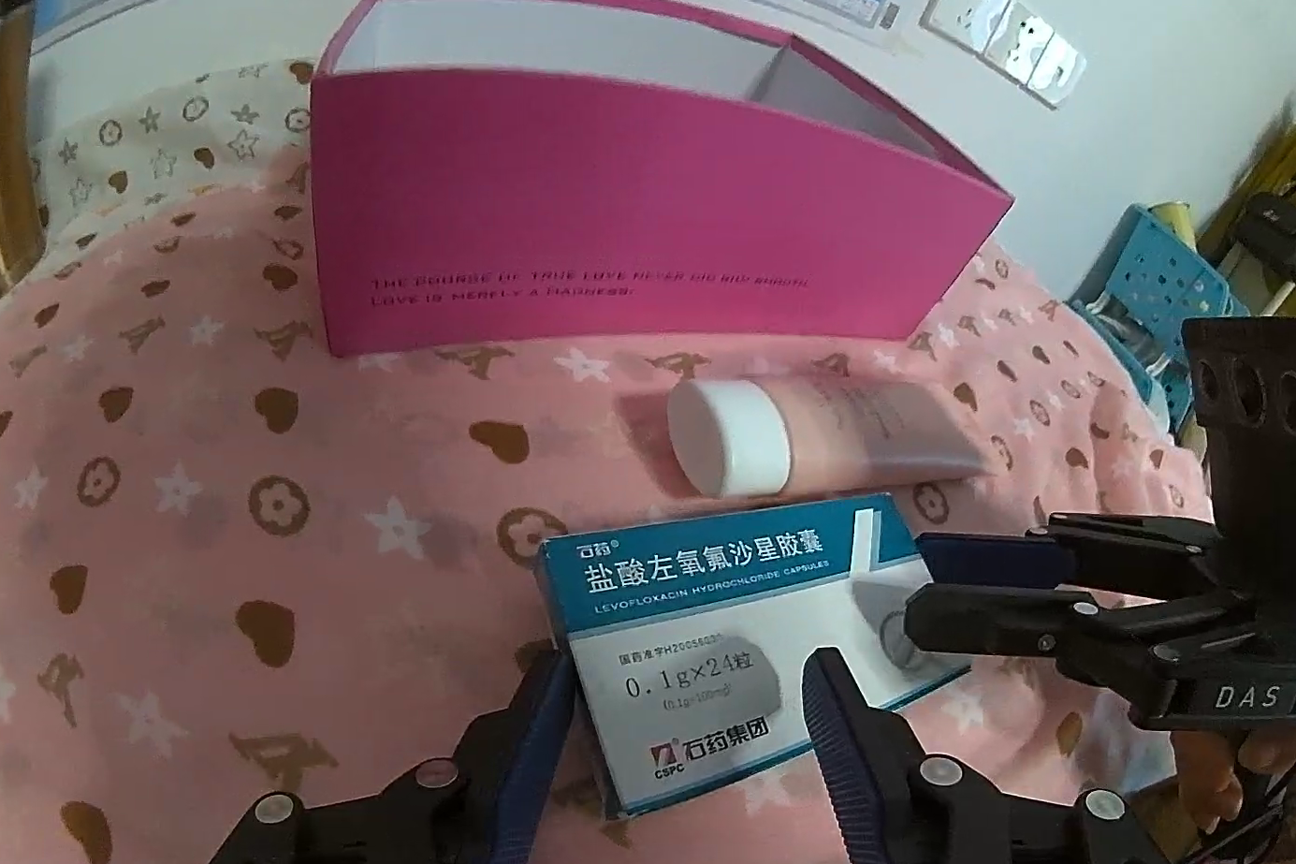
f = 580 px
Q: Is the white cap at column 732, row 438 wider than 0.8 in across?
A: yes
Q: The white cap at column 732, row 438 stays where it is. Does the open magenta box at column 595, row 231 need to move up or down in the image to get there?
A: down
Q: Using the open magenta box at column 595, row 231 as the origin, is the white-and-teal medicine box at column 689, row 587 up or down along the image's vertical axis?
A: down
